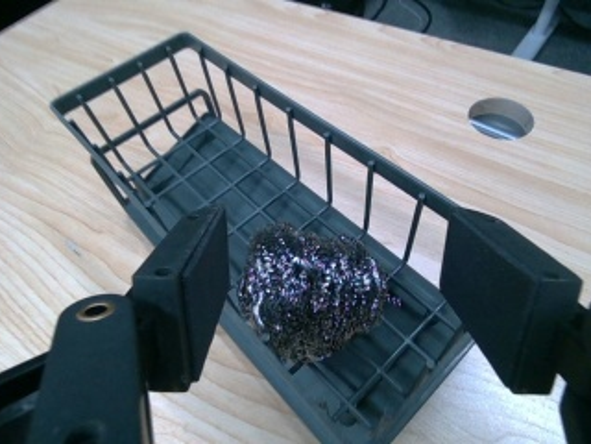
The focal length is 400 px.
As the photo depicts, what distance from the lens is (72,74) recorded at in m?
0.417

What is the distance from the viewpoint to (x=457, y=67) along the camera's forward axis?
0.358 meters

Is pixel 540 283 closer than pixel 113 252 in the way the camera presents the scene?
Yes

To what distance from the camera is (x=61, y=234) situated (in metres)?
0.299

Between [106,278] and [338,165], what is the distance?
18.3 cm

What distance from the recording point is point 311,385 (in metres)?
0.199

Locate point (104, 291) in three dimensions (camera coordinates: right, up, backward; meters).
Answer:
(-0.126, -0.046, -0.267)

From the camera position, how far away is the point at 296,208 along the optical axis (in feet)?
0.811

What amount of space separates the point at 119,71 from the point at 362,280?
185 mm

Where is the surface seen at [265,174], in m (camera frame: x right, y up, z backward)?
(-0.019, 0.030, -0.261)

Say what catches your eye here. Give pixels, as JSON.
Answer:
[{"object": "dark wire basket", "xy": [191, 111]}]

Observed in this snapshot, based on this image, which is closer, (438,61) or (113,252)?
(113,252)

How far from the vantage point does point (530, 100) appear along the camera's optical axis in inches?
12.78

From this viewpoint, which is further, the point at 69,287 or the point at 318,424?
the point at 69,287

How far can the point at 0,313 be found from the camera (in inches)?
10.50

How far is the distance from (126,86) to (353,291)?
1.135ft

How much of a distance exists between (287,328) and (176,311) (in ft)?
0.259

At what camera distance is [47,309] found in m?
0.264
